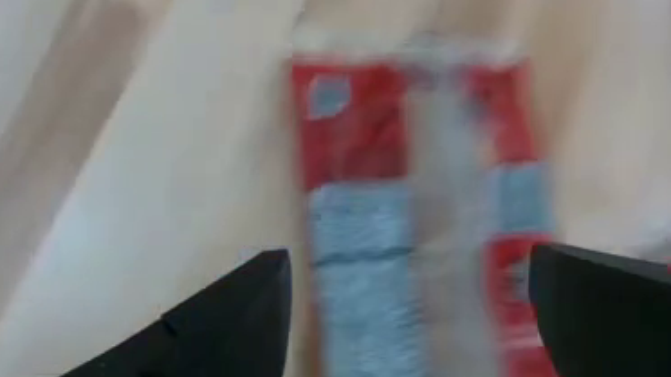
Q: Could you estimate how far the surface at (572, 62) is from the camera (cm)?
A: roughly 28.1 centimetres
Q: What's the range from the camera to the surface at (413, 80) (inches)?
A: roughly 9.9 inches
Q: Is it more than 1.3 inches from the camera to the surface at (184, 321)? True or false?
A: true
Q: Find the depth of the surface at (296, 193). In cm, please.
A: roughly 22.8 centimetres
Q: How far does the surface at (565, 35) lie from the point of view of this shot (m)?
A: roughly 0.283 metres
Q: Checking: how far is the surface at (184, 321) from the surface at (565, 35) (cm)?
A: roughly 26.2 centimetres
